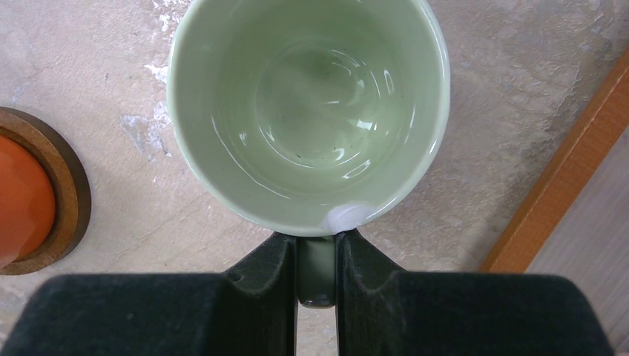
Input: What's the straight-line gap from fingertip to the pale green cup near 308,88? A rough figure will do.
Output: 3 inches
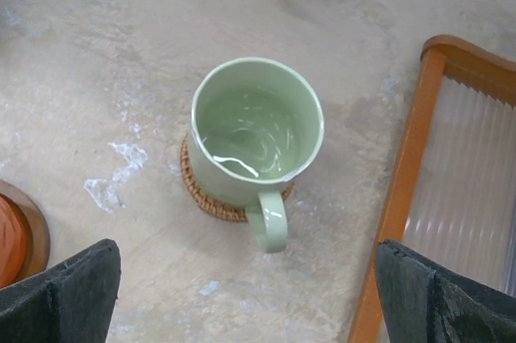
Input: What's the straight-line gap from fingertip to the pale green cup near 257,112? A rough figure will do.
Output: 8 inches
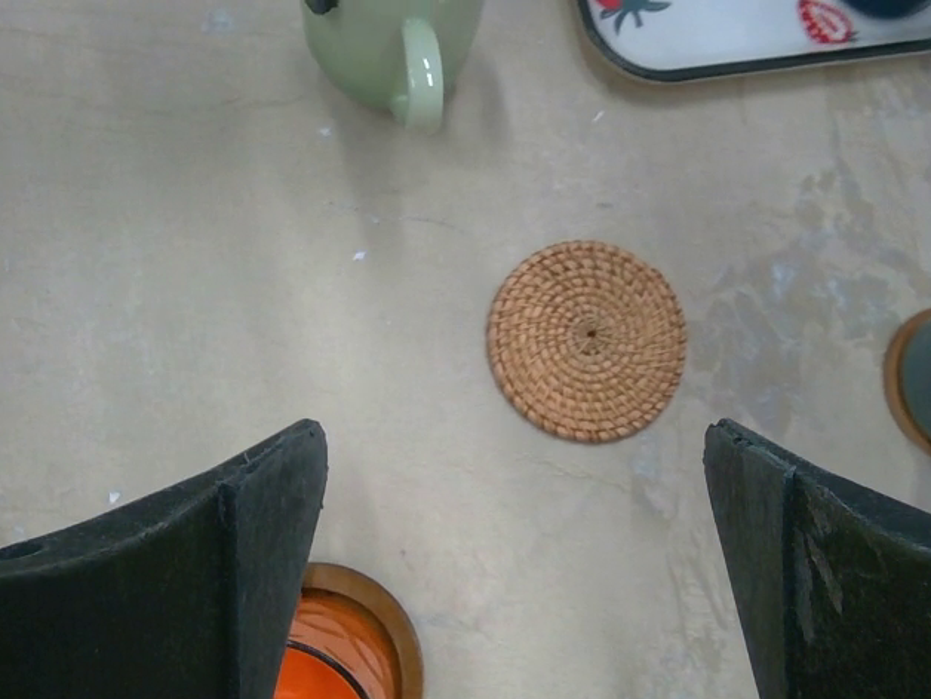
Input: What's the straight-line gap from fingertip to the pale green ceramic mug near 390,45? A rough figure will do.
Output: 8 inches
